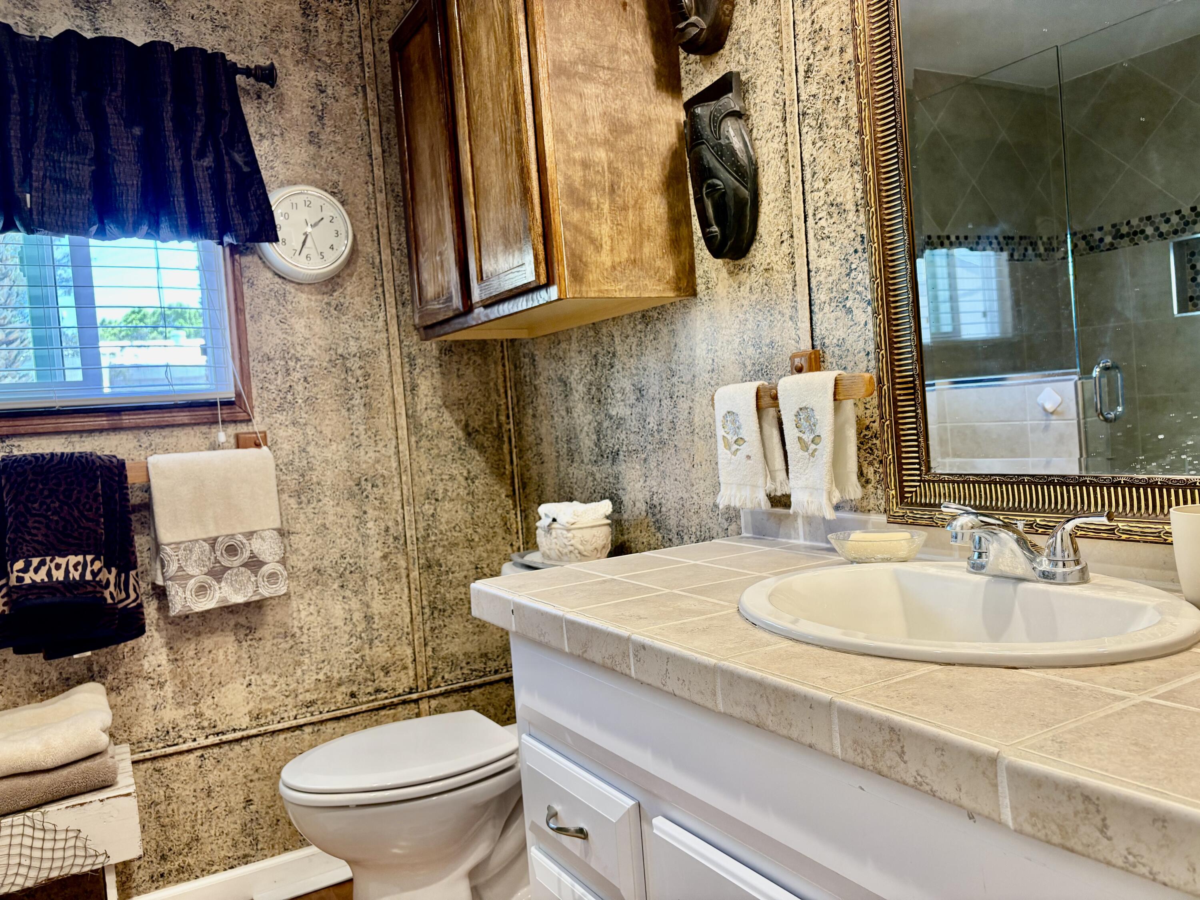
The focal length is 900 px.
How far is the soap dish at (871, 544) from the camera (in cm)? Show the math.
Edges: (828, 539), (926, 537)
Actual span ≈ 14.8 cm
Span in the image = √((926 − 828)² + (539 − 537)²) = 98 px
Depth = focal length × actual span ÷ span in the image = 900 × 14.8 ÷ 98 = 135.9 cm
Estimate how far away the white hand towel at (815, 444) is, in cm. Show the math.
Edges: (813, 372), (830, 518)
Actual span ≈ 23.8 cm
Span in the image = √((830 − 813)² + (518 − 372)²) = 147 px
Depth = focal length × actual span ÷ span in the image = 900 × 23.8 ÷ 147 = 145.7 cm
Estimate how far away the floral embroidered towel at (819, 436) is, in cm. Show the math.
Edges: (813, 372), (830, 519)
Actual span ≈ 23.8 cm
Span in the image = √((830 − 813)² + (519 − 372)²) = 148 px
Depth = focal length × actual span ÷ span in the image = 900 × 23.8 ÷ 148 = 144.7 cm
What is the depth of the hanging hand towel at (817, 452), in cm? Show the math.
Edges: (814, 372), (831, 519)
Actual span ≈ 23.9 cm
Span in the image = √((831 − 814)² + (519 − 372)²) = 148 px
Depth = focal length × actual span ÷ span in the image = 900 × 23.9 ÷ 148 = 145.3 cm
